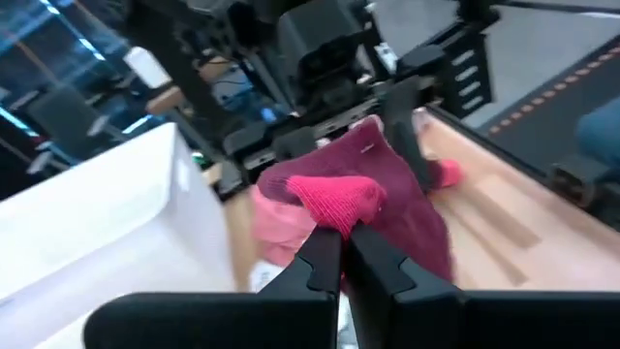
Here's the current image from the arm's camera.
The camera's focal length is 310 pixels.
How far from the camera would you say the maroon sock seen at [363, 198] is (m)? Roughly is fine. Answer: 0.11m
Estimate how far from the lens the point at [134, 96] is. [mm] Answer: 3724mm
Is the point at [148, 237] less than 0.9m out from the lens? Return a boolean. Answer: true
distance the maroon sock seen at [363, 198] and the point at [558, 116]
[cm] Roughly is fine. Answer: 169cm
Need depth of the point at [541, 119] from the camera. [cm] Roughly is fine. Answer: 142cm
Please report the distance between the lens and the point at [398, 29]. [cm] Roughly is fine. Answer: 280cm
